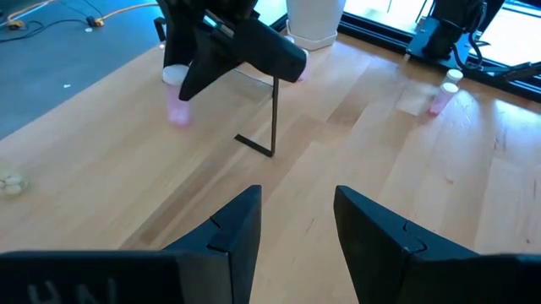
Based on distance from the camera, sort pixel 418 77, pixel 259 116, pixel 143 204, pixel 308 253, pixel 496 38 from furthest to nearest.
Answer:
pixel 496 38 → pixel 418 77 → pixel 259 116 → pixel 308 253 → pixel 143 204

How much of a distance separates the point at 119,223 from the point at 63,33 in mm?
2777

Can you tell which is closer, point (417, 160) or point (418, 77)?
point (417, 160)

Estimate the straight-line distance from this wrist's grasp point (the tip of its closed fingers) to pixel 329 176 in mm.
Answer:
351

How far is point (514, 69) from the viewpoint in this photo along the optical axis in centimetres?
55.6

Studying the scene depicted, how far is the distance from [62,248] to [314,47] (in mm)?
619

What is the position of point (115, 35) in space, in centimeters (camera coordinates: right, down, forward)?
(-130.9, -99.6, 225.1)

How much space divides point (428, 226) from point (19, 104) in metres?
2.320

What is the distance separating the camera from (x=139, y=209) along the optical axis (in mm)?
248

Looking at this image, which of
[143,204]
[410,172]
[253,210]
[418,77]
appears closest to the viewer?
[253,210]

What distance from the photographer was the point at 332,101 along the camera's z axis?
0.556m

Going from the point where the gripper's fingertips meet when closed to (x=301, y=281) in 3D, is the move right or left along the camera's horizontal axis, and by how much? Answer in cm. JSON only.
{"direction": "right", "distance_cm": 2.7}

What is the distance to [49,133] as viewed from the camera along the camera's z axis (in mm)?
296

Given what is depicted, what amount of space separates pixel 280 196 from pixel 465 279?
0.386m

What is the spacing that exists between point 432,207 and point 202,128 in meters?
0.362

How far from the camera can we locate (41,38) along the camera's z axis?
2.183m

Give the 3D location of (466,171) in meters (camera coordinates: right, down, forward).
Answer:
(0.331, 0.028, 0.464)

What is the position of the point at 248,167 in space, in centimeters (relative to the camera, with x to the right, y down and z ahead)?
(-4.0, 2.1, 45.5)

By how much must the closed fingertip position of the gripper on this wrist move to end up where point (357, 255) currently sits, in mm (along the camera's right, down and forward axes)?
(15, 12, -27)

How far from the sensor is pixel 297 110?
0.540 m

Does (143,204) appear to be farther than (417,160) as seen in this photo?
No

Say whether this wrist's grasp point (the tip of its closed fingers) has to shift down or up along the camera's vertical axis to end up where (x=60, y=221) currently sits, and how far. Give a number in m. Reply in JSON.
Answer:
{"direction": "down", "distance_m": 0.040}

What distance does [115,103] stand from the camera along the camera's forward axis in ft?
1.074

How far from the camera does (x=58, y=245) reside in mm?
226

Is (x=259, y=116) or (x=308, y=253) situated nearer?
(x=308, y=253)

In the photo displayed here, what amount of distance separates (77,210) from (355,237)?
26.0cm

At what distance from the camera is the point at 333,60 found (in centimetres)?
64.2
